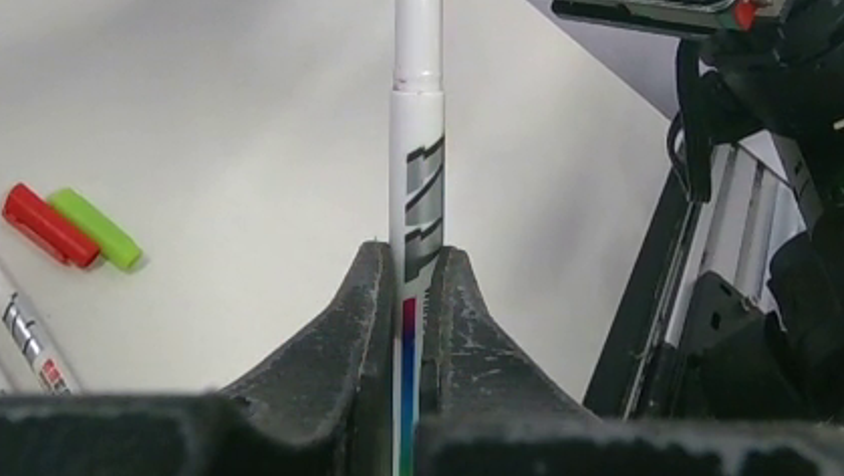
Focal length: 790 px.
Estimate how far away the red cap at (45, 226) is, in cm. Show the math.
Actual span: about 4.2 cm
Opposite edges: (6, 195), (91, 263)
Apparent span = sqrt((91 - 6)^2 + (263 - 195)^2) = 109 px
Distance = focal length * actual span / apparent span = 790 * 4.2 / 109 = 30.4 cm
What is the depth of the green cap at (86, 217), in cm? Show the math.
Actual span: about 4.4 cm
Opposite edges: (58, 190), (135, 263)
Apparent span = sqrt((135 - 58)^2 + (263 - 190)^2) = 106 px
Distance = focal length * actual span / apparent span = 790 * 4.4 / 106 = 32.8 cm
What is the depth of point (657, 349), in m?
0.472
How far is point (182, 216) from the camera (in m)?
0.355
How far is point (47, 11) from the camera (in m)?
0.386
